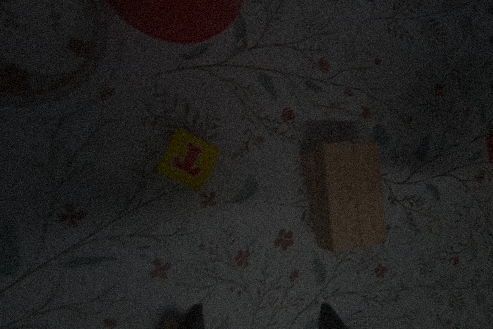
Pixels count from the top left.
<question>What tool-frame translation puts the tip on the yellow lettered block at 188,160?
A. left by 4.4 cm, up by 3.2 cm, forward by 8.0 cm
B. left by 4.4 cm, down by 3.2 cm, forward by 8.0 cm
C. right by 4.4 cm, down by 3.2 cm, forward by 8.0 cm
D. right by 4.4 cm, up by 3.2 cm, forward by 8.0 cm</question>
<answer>A</answer>
